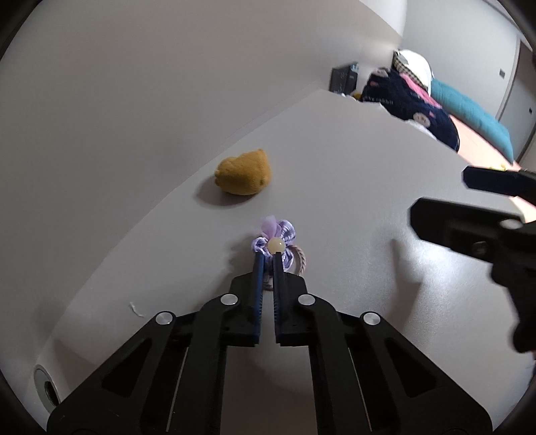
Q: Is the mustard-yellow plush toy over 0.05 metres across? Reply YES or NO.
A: NO.
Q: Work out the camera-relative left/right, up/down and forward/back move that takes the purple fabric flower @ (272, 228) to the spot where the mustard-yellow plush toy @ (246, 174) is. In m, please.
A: Left 0.020 metres, then up 0.041 metres, then forward 0.028 metres.
